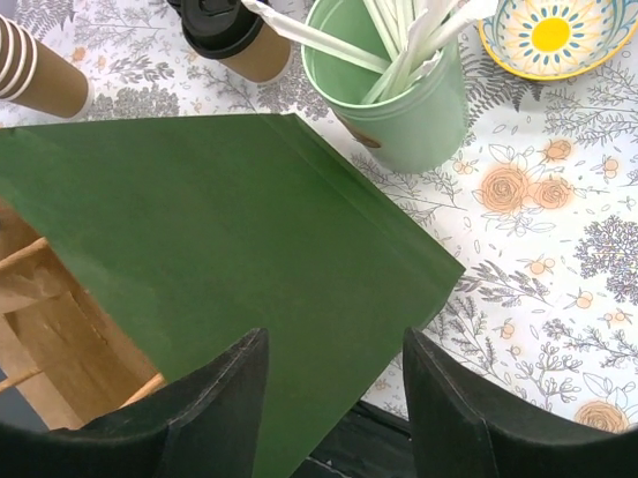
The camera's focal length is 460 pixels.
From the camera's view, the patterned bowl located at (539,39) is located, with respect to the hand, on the right.
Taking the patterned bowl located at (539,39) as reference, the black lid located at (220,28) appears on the left side in the photo.
